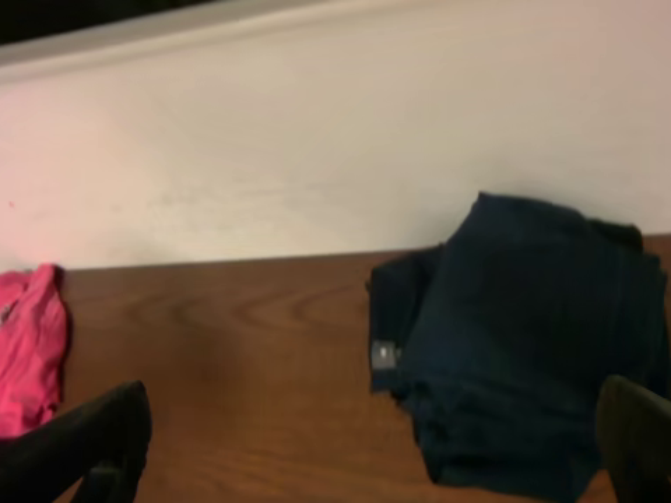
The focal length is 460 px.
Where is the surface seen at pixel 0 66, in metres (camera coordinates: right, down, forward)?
(-0.406, -0.226, 0.578)

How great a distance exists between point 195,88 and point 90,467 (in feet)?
1.75

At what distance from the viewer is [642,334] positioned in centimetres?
43.3

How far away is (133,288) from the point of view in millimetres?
811

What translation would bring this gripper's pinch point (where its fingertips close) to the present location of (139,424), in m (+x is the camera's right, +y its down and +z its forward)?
(-0.047, 0.001, 0.001)

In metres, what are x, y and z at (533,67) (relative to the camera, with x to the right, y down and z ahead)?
(0.206, -0.192, 0.455)

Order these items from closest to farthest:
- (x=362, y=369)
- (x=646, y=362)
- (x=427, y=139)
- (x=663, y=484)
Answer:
(x=663, y=484) → (x=646, y=362) → (x=427, y=139) → (x=362, y=369)

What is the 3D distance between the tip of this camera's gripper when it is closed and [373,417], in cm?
48.0

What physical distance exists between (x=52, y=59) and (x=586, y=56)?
598 mm

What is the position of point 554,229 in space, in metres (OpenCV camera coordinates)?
(0.263, -0.026, 0.525)

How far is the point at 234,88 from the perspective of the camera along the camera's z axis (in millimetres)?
537

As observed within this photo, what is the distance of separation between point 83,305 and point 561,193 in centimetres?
79.0

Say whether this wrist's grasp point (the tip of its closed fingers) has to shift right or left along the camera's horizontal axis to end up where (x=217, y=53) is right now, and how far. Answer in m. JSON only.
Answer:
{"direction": "left", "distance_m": 0.136}

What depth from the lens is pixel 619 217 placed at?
58.1 cm

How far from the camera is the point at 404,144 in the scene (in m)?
0.55

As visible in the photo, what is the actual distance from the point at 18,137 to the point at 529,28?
2.204 feet

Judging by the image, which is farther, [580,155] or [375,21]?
[580,155]

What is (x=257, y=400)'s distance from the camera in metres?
0.60

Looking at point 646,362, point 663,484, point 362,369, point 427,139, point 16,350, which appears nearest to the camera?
point 663,484

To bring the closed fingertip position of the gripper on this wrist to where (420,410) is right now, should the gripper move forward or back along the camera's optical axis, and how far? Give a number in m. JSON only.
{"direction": "forward", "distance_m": 0.381}

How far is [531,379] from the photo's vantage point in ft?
1.43

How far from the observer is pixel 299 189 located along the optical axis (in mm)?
640

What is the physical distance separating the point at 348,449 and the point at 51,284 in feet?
2.11

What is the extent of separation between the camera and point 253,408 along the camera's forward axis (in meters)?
0.60

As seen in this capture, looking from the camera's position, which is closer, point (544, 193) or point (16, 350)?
point (544, 193)

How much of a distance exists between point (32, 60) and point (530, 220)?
0.63 meters

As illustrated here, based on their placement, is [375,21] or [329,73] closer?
[375,21]
